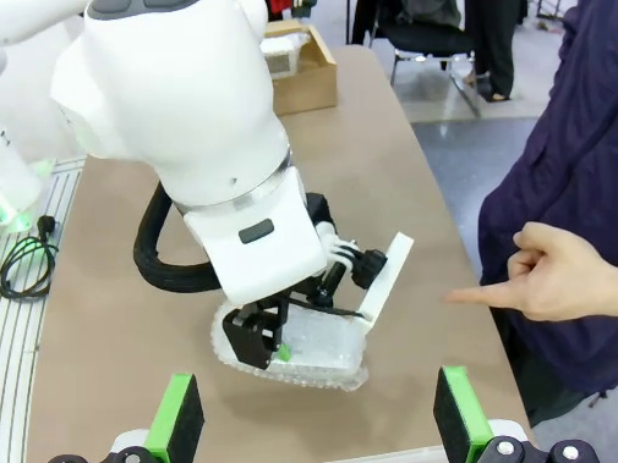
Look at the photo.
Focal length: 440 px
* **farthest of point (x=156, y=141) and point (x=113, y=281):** point (x=113, y=281)
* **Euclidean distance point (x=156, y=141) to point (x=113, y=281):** 0.43 m
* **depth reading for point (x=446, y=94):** 2.41 m
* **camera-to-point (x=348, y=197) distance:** 0.66 m
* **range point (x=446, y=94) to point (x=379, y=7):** 0.62 m
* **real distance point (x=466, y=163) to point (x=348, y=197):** 1.57 m
